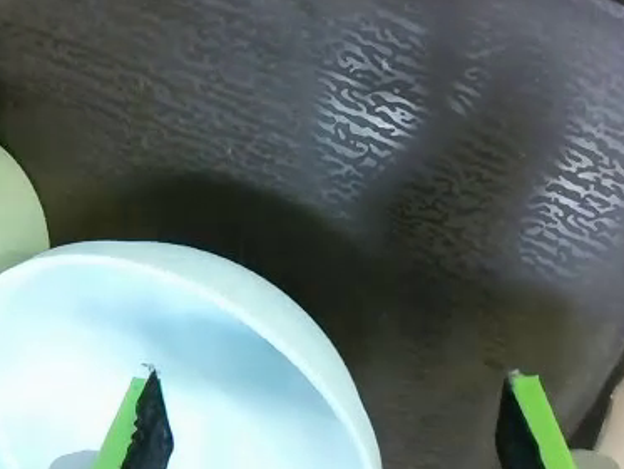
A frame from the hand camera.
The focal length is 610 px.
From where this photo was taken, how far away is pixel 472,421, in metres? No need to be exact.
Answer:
Roughly 0.17 metres.
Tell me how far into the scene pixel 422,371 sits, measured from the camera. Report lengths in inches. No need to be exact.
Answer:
Roughly 7 inches.
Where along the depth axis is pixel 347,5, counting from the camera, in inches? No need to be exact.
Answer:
Roughly 5 inches.
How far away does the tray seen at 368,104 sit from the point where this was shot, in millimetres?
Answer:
Roughly 146 millimetres.
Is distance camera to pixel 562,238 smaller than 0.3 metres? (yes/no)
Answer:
Yes.
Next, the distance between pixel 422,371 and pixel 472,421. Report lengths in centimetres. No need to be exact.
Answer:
Roughly 2 centimetres.
